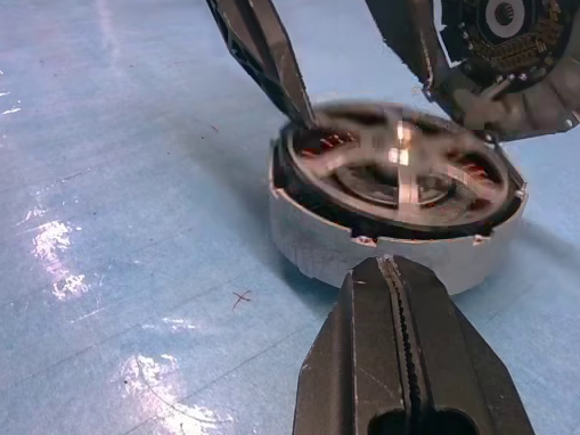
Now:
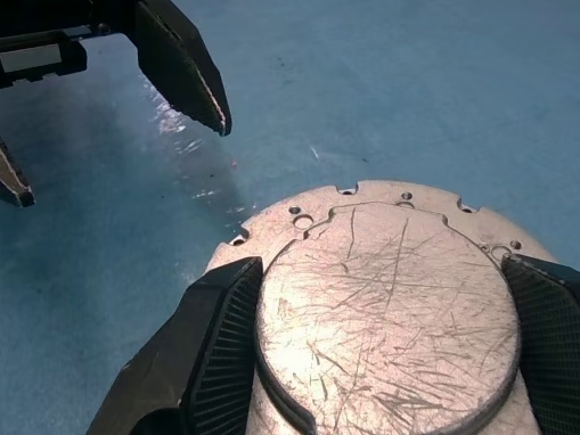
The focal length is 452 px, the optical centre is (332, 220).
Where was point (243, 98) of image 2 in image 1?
[207, 94]
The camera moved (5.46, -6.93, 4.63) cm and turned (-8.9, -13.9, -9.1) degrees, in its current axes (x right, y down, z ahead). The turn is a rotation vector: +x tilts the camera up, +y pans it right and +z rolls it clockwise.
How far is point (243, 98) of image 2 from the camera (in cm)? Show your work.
Match in image 1: (207, 94)
Lens distortion: small
With the camera's turn undone = (207, 94) rotated by (8.9, 13.9, 9.1) degrees = (343, 9)
Shift in x = 343 - 243 = 100 px
Pixels from centre = 343 - 332 = 11 px
Depth = (focal length * move right - pixels from centre * move ahead) / shift = (452 * 5.46 - 11 * 4.63) / 100 = (2467.92 - 50.93) / 100 = 2416.99 / 100 = 24.2 cm
